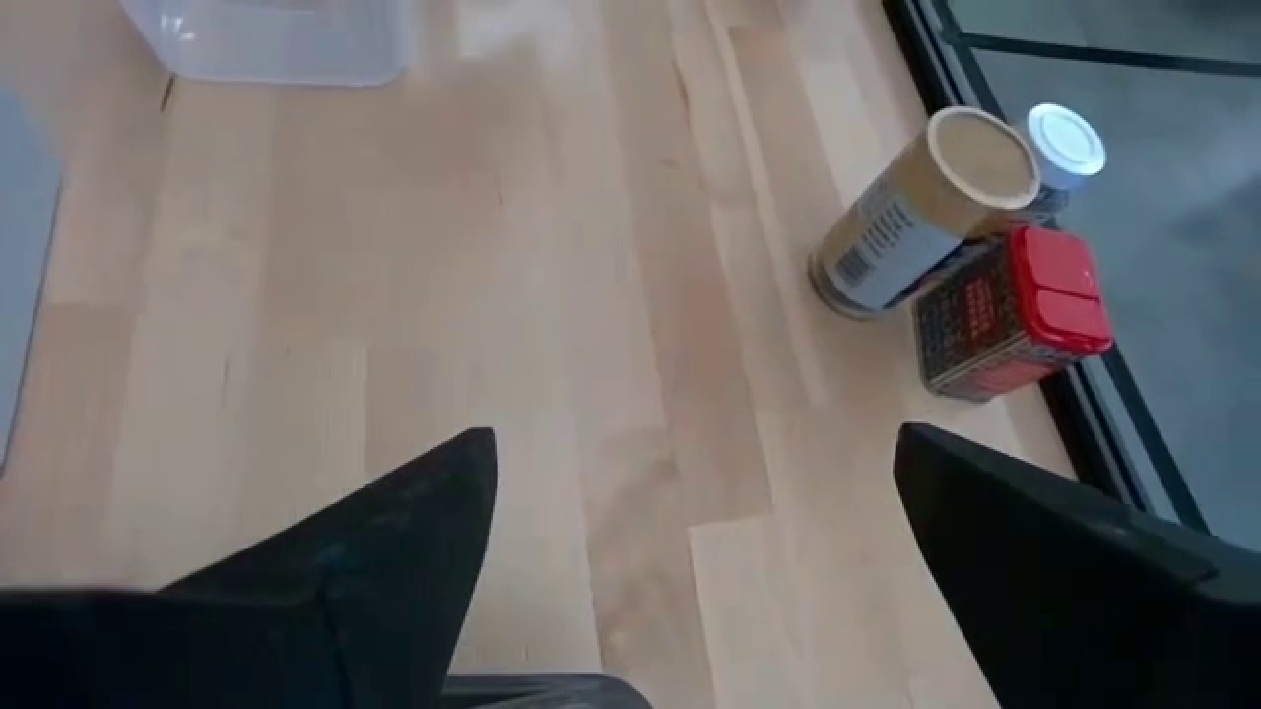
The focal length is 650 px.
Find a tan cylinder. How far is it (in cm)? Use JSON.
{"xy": [956, 180], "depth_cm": 27.9}
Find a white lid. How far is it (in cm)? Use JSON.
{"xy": [1066, 140], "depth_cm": 31.8}
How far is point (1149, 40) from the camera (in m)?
2.31
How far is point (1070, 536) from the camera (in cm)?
6.9
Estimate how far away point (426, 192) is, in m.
0.34
